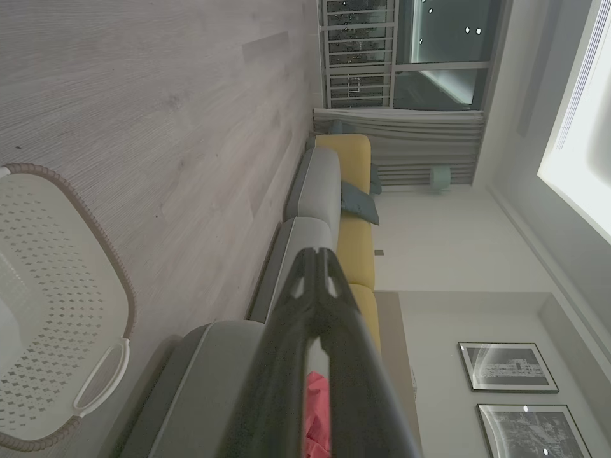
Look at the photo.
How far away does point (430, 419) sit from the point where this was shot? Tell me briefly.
Roughly 2.24 meters.
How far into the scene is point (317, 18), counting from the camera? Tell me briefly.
Depth: 3.62 meters.
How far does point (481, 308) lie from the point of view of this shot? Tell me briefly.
Approximately 2.93 meters.
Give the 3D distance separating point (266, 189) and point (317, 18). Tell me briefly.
Around 2.96 meters, point to point.
